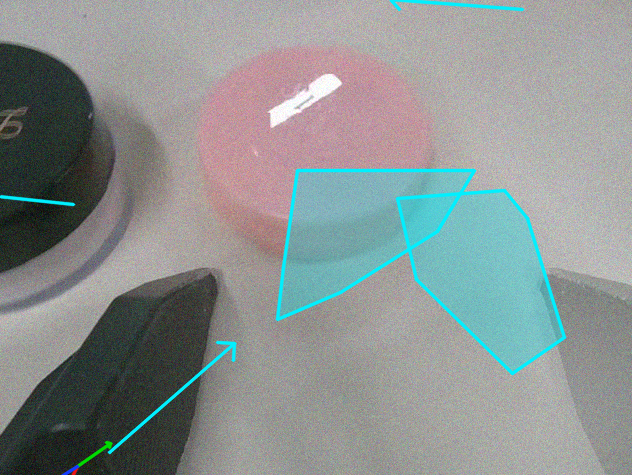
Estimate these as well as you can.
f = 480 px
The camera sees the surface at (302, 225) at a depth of 0.097 metres.
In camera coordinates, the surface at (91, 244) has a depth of 0.104 metres.
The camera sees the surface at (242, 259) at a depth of 0.108 metres.
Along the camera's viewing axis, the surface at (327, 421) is 0.090 metres out.
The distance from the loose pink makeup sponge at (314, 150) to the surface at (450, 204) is 0.037 metres.
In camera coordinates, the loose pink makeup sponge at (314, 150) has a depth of 0.102 metres.
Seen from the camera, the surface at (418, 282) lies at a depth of 0.105 metres.
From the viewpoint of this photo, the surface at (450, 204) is 0.116 metres away.
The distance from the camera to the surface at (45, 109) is 0.096 metres.
